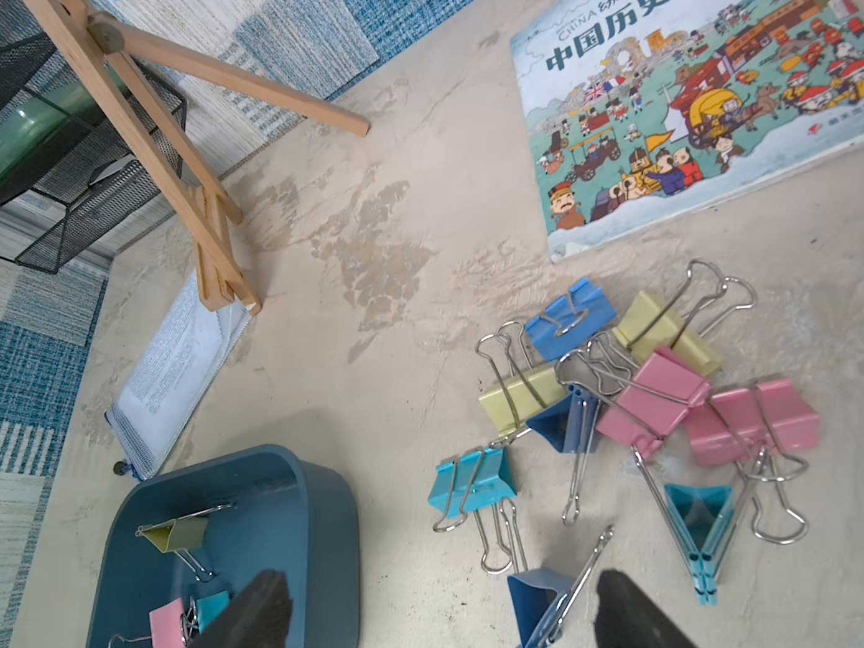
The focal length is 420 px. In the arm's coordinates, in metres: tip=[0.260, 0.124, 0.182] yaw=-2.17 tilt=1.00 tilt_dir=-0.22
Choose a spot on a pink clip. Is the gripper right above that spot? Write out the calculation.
Pink clip: pixel (793, 418)
Where the gripper would land: (599, 582)
Offset right in the image ~ 0.098 m
Offset up in the image ~ 0.064 m
Image right, in the arm's axes = (cos(yaw), sin(yaw)) = (cos(-2.17), sin(-2.17)) = (-0.564, -0.826)
Image up, in the arm's axes = (-sin(yaw), cos(yaw)) = (0.826, -0.564)
Move = offset right * image right + offset up * image up = 0.098 * (-0.564, -0.826) + 0.064 * (0.826, -0.564) = (-0.002, -0.117) m
Goal = tip + move = (0.260, 0.124) + (-0.002, -0.117) = (0.258, 0.007) m
Length of the move = sqrt((-0.002)**2 + (-0.117)**2) = 0.117 m
Lined up (within 0.02 m)? 0.117 >= 0.02, so no
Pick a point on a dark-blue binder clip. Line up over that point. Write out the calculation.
Dark-blue binder clip: pixel (548, 602)
Where the gripper would land: (599, 582)
Offset right in the image ~ -0.019 m
Offset up in the image ~ -0.008 m
Image right, in the arm's axes = (cos(yaw), sin(yaw)) = (cos(-2.17), sin(-2.17)) = (-0.564, -0.826)
Image up, in the arm's axes = (-sin(yaw), cos(yaw)) = (0.826, -0.564)
Move = offset right * image right + offset up * image up = -0.019 * (-0.564, -0.826) + (-0.008) * (0.826, -0.564) = (0.004, 0.020) m
Goal = tip + move = (0.260, 0.124) + (0.004, 0.020) = (0.264, 0.144) m
Length of the move = sqrt(0.004**2 + 0.020**2) = 0.02040 m
Lined up already (within 0.02 m)? 0.02040 >= 0.02, so no
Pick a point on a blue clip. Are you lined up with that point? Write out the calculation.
Blue clip: pixel (578, 314)
Where the gripper would land: (599, 582)
Offset right in the image ~ 0.017 m, after correcting for the viewing angle (in raw pixels, the point is left of the landing spot)
Offset up in the image ~ 0.126 m
Image right, in the arm's axes = (cos(yaw), sin(yaw)) = (cos(-2.17), sin(-2.17)) = (-0.564, -0.826)
Image up, in the arm's axes = (-sin(yaw), cos(yaw)) = (0.826, -0.564)
Move = offset right * image right + offset up * image up = 0.017 * (-0.564, -0.826) + 0.126 * (0.826, -0.564) = (0.094, -0.085) m
Goal = tip + move = (0.260, 0.124) + (0.094, -0.085) = (0.354, 0.039) m
Length of the move = sqrt(0.094**2 + (-0.085)**2) = 0.127 m
Lined up (within 0.02 m)? 0.127 >= 0.02, so no
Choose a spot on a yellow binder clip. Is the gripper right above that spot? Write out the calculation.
Yellow binder clip: pixel (652, 325)
Where the gripper would land: (599, 582)
Offset right in the image ~ 0.052 m
Offset up in the image ~ 0.121 m
Image right, in the arm's axes = (cos(yaw), sin(yaw)) = (cos(-2.17), sin(-2.17)) = (-0.564, -0.826)
Image up, in the arm's axes = (-sin(yaw), cos(yaw)) = (0.826, -0.564)
Move = offset right * image right + offset up * image up = 0.052 * (-0.564, -0.826) + 0.121 * (0.826, -0.564) = (0.071, -0.111) m
Goal = tip + move = (0.260, 0.124) + (0.071, -0.111) = (0.331, 0.013) m
Length of the move = sqrt(0.071**2 + (-0.111)**2) = 0.132 m
Lined up (within 0.02 m)? 0.132 >= 0.02, so no
